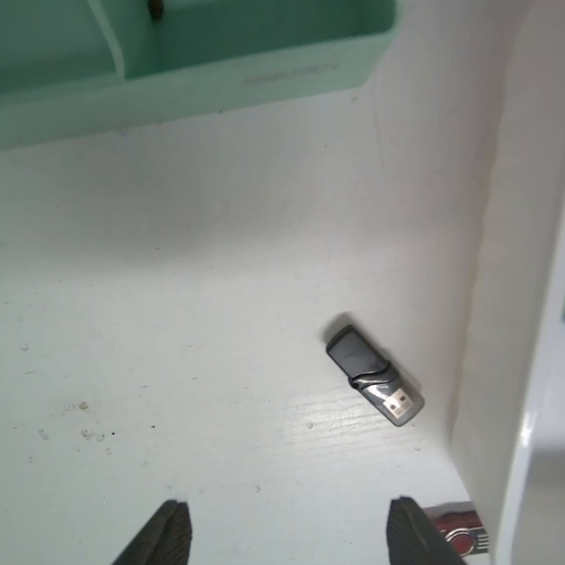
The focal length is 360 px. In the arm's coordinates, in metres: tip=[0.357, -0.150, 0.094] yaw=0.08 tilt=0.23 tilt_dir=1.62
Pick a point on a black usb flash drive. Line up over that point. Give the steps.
Black usb flash drive: pixel (373, 376)
Where the gripper would land: (293, 381)
Gap right in the picture ≈ 0.037 m
Gap up in the picture ≈ 0.006 m
Picture right, in the arm's axes = (cos(yaw), sin(yaw)) = (cos(0.08), sin(0.08)) = (0.997, 0.080)
Picture up, in the arm's axes = (-sin(yaw), cos(yaw)) = (-0.080, 0.997)
Move = gap right × picture right + gap up × picture up = 0.037 × (0.997, 0.080) + 0.006 × (-0.080, 0.997) = (0.036, 0.009) m
Target = tip + move = (0.357, -0.150) + (0.036, 0.009) = (0.393, -0.141) m
Distance to move = √(0.036² + 0.009²) = 0.037 m
Lined up before moving (within 0.02 m)? 0.037 ≥ 0.02, so no
